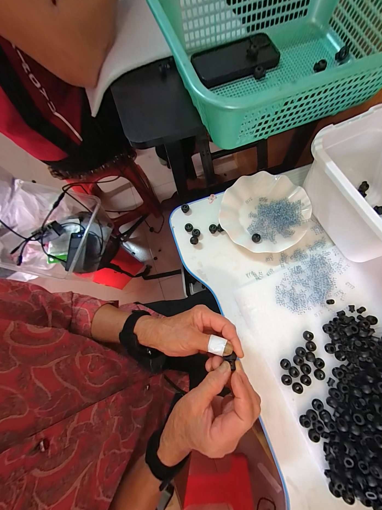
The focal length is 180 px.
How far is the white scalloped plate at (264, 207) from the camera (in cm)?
39.6
